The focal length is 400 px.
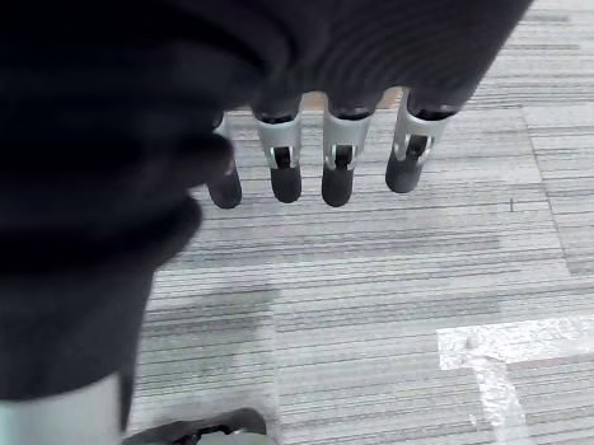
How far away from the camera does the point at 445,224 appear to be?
0.614 metres

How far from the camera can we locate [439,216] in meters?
0.617

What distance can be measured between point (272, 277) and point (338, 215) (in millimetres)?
134

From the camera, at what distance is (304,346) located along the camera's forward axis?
21.12 inches

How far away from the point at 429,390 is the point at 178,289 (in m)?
0.359

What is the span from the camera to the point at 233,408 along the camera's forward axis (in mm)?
506

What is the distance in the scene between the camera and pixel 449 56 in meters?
0.088

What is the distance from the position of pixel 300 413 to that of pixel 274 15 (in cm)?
53.1

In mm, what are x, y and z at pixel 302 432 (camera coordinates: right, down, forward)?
(6, 263, 508)

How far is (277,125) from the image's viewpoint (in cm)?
13.1

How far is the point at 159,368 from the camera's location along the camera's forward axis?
19.89 inches

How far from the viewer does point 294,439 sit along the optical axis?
50.7 cm

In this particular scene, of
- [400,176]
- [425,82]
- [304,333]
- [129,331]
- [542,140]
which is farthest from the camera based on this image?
[542,140]

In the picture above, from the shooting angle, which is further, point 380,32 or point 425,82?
point 425,82

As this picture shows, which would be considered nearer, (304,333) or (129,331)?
(129,331)

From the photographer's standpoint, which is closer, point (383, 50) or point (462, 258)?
point (383, 50)

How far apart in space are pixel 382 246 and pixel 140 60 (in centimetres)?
56.8

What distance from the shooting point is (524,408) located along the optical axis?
0.545 m

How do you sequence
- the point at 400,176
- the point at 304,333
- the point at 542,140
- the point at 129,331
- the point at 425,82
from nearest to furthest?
the point at 129,331 → the point at 425,82 → the point at 400,176 → the point at 304,333 → the point at 542,140

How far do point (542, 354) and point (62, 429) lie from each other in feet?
2.115

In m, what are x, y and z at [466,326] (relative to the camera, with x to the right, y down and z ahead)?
(0.236, 0.145, 0.574)

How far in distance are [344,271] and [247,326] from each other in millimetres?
155

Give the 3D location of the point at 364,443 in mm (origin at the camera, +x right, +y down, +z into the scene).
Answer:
(84, 277, 513)
